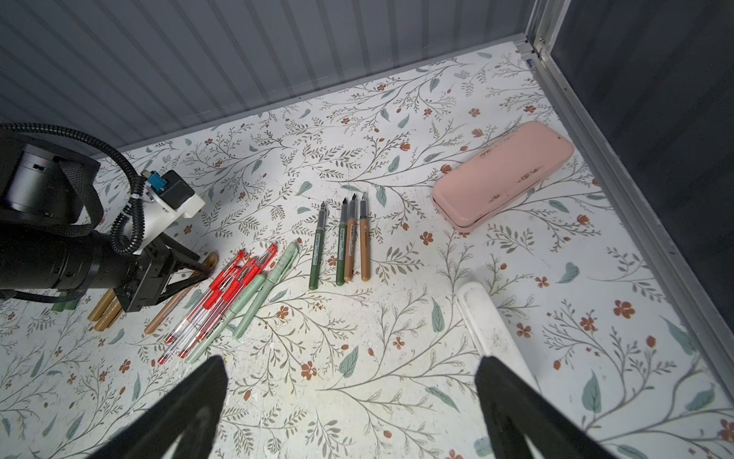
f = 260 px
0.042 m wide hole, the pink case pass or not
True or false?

False

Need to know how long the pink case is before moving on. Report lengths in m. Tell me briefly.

About 0.169 m, I think.

